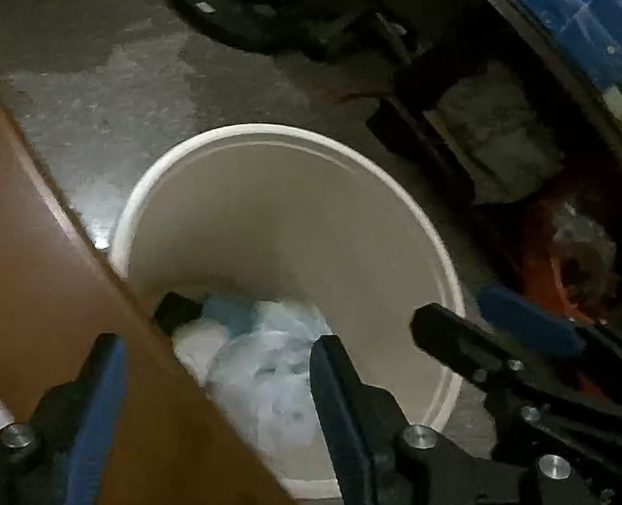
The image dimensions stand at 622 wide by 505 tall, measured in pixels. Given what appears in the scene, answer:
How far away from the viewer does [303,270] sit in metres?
0.485

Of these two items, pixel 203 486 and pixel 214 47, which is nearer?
pixel 203 486

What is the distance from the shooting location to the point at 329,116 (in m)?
1.007

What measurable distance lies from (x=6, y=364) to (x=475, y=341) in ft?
0.529

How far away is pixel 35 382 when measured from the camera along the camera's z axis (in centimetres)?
12.9

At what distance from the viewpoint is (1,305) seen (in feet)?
0.438

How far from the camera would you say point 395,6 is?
3.765ft

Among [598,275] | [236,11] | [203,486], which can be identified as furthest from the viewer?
[236,11]

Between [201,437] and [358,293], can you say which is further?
[358,293]

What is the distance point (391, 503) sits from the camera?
7.1 cm

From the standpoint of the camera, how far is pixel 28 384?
0.418 ft

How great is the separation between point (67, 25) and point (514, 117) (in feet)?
2.961

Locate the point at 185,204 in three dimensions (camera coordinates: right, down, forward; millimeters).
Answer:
(-95, -36, 349)

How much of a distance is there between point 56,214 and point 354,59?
45.71 inches

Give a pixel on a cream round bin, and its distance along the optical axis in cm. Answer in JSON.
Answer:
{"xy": [285, 209], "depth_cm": 42.8}

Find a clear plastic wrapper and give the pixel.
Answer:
[269, 371]

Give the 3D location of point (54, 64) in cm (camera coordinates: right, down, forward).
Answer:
(-45.2, -34.4, 71.8)

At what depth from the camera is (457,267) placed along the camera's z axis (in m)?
0.973

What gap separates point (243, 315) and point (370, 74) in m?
0.886
